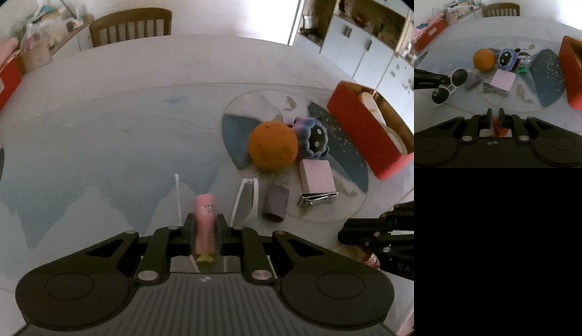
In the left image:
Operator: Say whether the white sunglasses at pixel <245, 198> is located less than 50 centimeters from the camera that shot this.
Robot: yes
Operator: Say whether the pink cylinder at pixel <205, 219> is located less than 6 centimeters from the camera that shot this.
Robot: no
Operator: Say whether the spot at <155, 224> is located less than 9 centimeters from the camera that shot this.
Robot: no
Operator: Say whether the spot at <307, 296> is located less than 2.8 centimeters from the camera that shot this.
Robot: no
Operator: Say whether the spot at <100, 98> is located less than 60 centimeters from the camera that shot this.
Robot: yes
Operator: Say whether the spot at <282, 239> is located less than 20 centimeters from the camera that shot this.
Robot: yes
